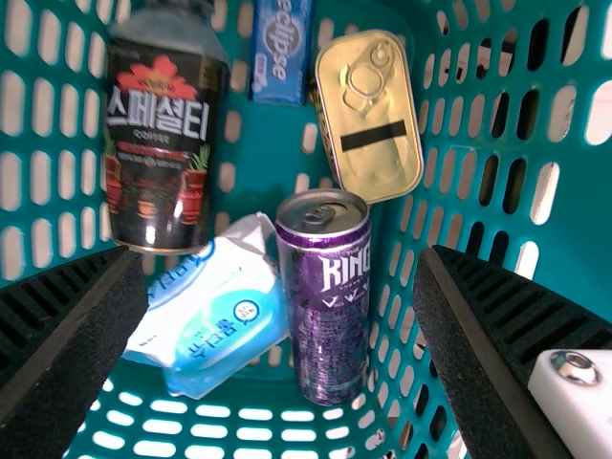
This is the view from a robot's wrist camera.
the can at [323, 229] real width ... 5 cm
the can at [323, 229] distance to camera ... 20 cm
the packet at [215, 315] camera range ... 26 cm
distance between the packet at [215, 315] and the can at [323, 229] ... 11 cm
